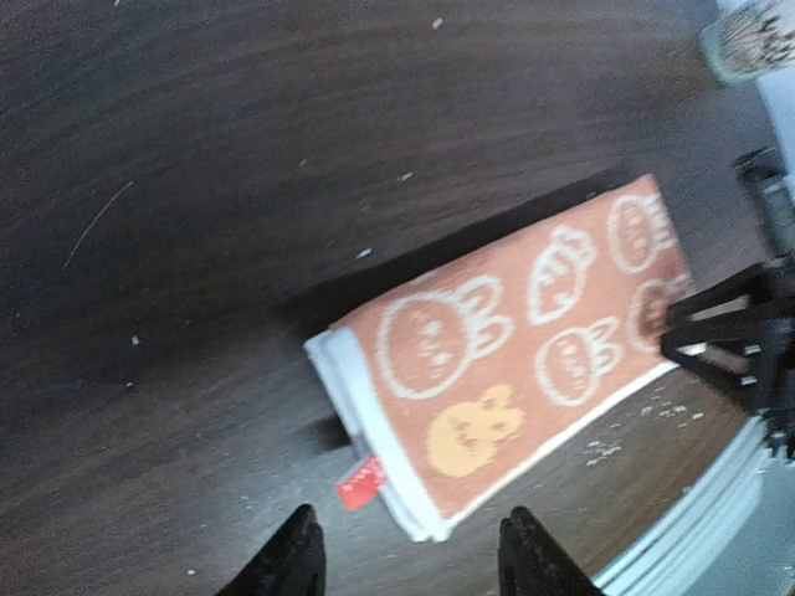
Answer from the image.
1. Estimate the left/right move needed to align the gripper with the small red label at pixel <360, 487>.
My estimate is 2.4 centimetres left.
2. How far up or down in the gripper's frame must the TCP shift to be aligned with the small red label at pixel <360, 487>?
The gripper should go 6.7 centimetres down.
